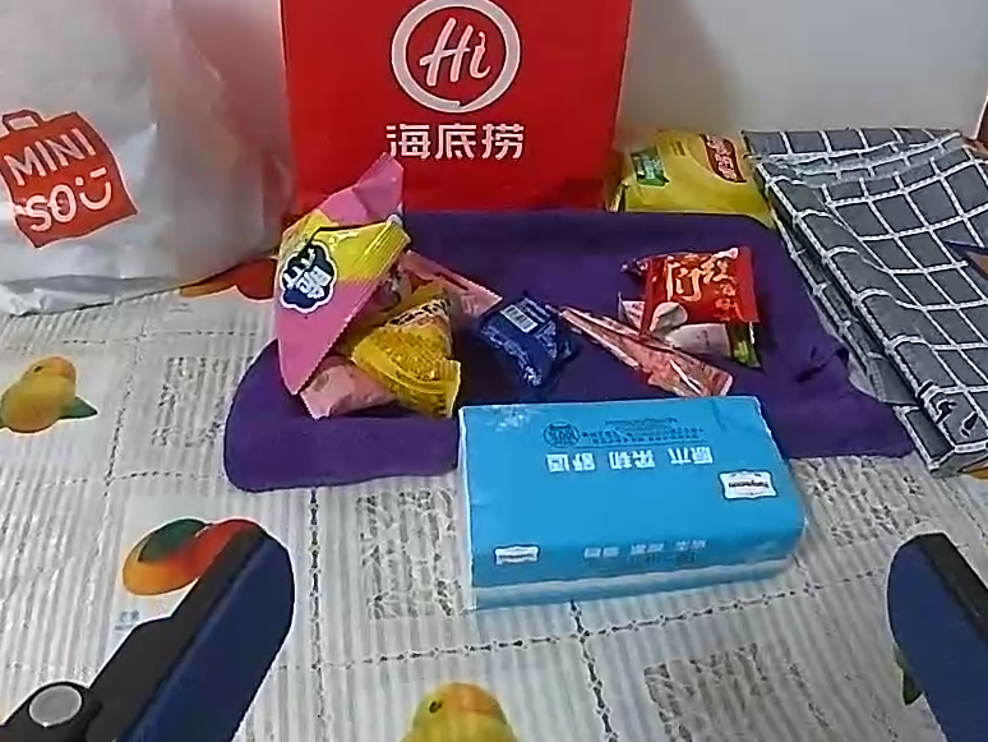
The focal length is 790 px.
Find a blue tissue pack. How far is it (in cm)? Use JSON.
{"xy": [624, 505], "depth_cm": 33.9}
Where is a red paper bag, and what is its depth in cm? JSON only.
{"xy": [458, 36], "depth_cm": 47.4}
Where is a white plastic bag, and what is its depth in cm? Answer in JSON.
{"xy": [31, 100], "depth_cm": 36.2}
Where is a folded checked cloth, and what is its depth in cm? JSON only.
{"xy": [950, 291], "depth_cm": 56.1}
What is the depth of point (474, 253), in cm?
55.4
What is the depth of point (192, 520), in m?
0.362
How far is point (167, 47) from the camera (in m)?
0.415
